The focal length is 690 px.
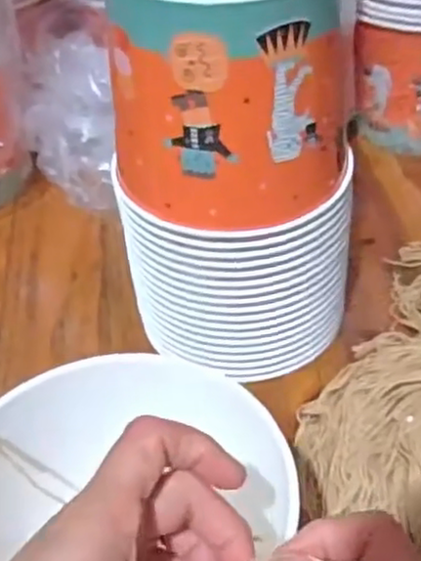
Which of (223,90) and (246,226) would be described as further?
(246,226)

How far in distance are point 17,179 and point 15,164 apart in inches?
0.79

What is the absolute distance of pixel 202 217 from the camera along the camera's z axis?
421 millimetres

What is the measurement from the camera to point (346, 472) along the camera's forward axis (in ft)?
1.380

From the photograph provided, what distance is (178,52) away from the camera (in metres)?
0.363

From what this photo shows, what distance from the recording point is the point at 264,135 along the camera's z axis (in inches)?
15.29

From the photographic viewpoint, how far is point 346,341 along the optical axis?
1.755 feet

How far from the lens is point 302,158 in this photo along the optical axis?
40.9cm

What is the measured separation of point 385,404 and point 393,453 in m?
0.041

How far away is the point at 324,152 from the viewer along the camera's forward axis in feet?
1.378

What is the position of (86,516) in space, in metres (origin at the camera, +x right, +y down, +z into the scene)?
(-0.042, 0.081, 0.236)

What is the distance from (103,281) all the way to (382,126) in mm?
338

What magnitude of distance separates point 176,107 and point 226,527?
230 millimetres

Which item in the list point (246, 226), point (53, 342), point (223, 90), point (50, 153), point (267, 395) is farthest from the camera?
point (50, 153)

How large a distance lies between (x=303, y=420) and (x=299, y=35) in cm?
25.1

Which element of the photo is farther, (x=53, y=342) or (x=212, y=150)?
(x=53, y=342)

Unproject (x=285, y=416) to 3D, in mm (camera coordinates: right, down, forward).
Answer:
(55, 99, 491)

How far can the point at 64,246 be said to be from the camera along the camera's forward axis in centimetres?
65.2

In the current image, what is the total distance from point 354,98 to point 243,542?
542 millimetres

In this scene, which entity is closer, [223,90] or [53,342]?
[223,90]

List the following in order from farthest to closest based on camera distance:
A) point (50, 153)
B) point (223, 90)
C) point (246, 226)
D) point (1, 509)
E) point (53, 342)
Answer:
point (50, 153), point (53, 342), point (246, 226), point (223, 90), point (1, 509)

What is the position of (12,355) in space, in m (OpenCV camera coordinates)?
(-0.158, 0.060, 0.560)

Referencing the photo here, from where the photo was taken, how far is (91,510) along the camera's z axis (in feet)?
0.779
